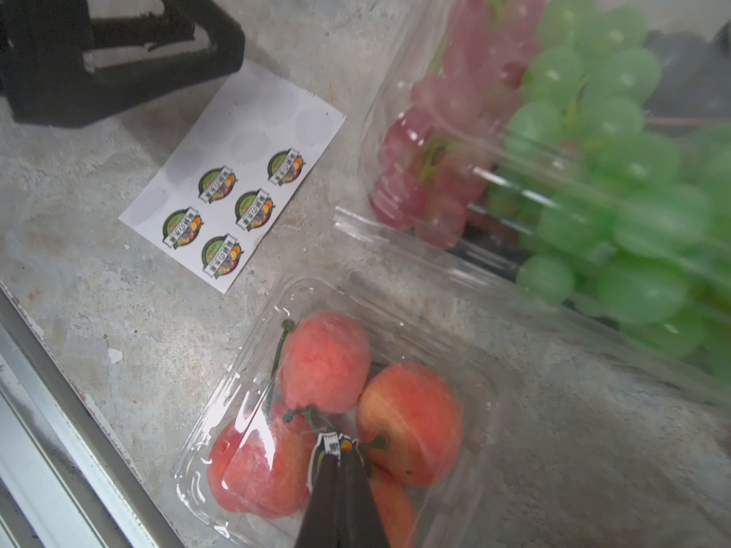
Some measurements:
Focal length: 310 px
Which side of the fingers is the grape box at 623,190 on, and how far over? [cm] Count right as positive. 7.9
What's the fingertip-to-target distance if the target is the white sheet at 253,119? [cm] 17.8
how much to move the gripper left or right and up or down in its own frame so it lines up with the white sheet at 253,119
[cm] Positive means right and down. -5.2, -9.1
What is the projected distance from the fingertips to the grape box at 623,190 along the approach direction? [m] 0.027
